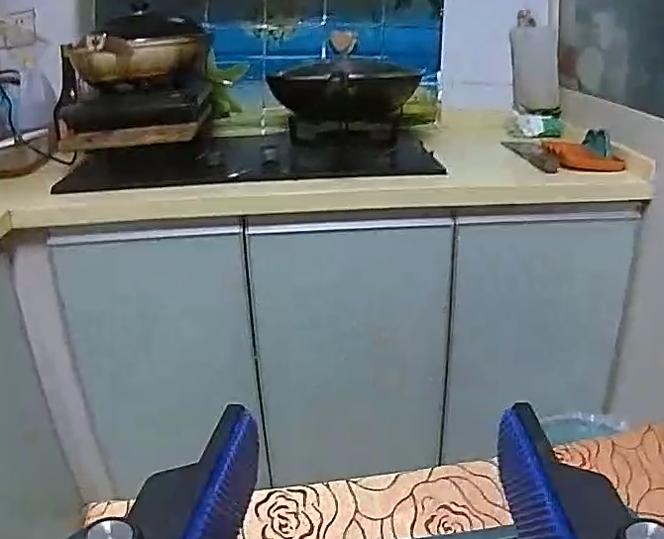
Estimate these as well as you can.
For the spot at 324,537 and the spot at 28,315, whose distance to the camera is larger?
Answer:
The spot at 28,315
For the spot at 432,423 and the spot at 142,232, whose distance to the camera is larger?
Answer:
The spot at 432,423
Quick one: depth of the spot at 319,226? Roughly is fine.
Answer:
About 41 inches
